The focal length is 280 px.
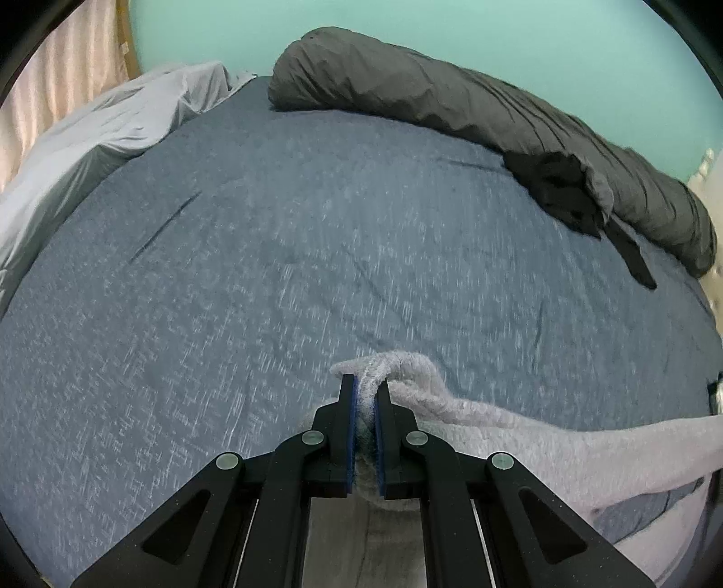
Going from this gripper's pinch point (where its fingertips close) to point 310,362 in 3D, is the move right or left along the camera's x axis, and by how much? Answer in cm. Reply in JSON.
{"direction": "left", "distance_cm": 4.7}

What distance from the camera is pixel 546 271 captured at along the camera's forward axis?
359mm

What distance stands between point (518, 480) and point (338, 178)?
1.446 ft

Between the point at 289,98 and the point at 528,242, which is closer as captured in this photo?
the point at 528,242

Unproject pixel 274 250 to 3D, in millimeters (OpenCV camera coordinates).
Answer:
(-103, -66, 309)

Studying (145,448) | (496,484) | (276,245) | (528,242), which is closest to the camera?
(496,484)

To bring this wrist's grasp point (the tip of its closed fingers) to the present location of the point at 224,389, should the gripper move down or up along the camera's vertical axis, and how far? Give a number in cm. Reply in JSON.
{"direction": "down", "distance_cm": 3.7}

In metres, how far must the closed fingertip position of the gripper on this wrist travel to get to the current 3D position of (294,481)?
0.077

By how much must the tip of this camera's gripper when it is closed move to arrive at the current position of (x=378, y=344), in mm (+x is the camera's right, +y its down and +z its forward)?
(14, 0, 129)

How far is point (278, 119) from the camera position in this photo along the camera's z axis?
54.0 centimetres

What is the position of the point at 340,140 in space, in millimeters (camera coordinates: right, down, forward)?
(-48, -337, 490)

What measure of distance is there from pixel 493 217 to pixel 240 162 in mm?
450

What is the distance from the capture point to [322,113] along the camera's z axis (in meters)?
0.566

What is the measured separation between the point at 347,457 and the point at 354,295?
225mm

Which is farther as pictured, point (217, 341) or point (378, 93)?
point (378, 93)

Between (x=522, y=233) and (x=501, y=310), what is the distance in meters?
0.188

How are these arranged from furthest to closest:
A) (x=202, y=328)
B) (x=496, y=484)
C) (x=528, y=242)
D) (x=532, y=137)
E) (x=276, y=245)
(x=532, y=137)
(x=528, y=242)
(x=276, y=245)
(x=202, y=328)
(x=496, y=484)

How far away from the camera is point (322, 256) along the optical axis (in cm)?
31.2

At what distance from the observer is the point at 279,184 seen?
384 millimetres

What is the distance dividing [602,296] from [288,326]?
0.507 m

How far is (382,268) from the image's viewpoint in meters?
0.313

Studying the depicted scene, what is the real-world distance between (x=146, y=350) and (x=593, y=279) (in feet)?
2.185

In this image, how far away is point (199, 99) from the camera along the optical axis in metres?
0.561

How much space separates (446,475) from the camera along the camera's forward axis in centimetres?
5.7

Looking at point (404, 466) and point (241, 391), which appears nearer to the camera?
point (404, 466)

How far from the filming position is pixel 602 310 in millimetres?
339

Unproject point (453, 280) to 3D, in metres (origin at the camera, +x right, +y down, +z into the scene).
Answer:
(0.106, -0.031, 0.318)
